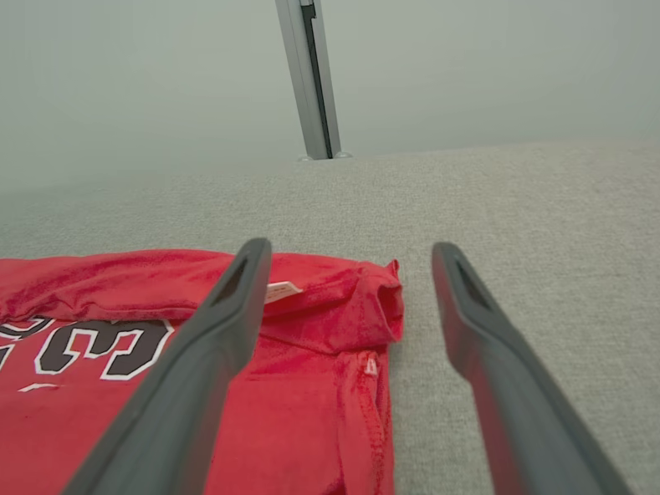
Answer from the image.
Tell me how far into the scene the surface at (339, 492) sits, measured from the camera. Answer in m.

0.150 m

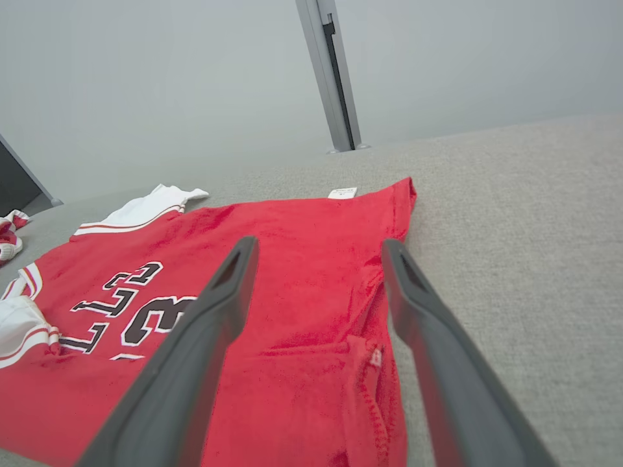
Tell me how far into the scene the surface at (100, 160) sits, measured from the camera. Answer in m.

0.907 m

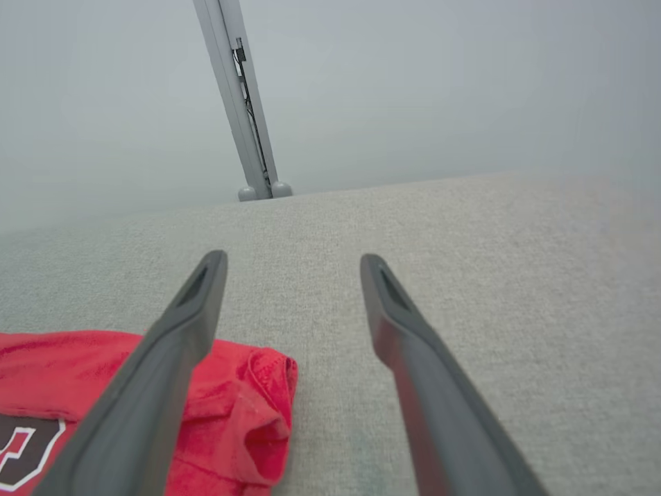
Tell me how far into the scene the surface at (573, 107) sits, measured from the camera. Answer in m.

0.572 m

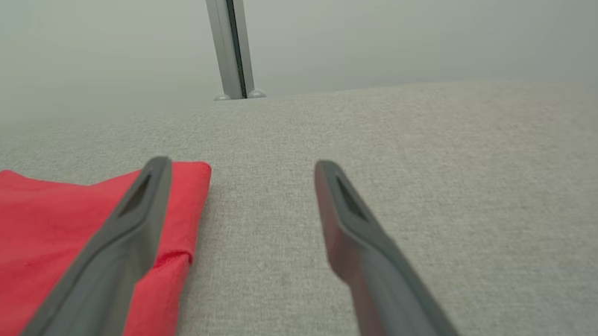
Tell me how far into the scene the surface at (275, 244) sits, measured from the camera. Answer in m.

0.233 m

